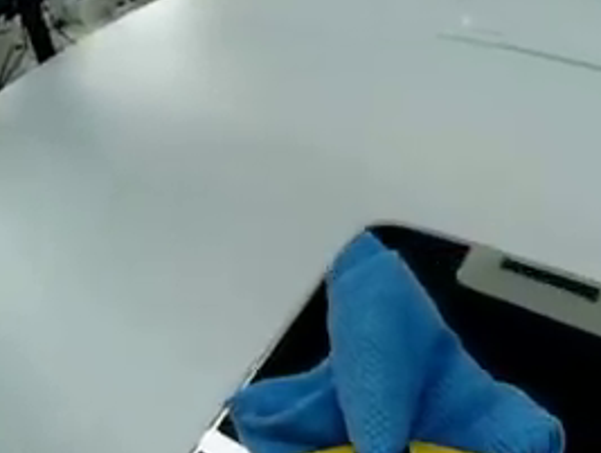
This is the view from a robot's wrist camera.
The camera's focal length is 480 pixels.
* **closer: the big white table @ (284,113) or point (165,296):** point (165,296)
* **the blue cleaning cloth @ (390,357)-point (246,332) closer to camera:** blue cleaning cloth @ (390,357)
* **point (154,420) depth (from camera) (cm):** 15.1
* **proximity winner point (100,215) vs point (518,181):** point (518,181)
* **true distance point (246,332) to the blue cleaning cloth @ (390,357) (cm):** 7.2
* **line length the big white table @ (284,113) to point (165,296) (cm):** 14.6
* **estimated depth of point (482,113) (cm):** 26.1
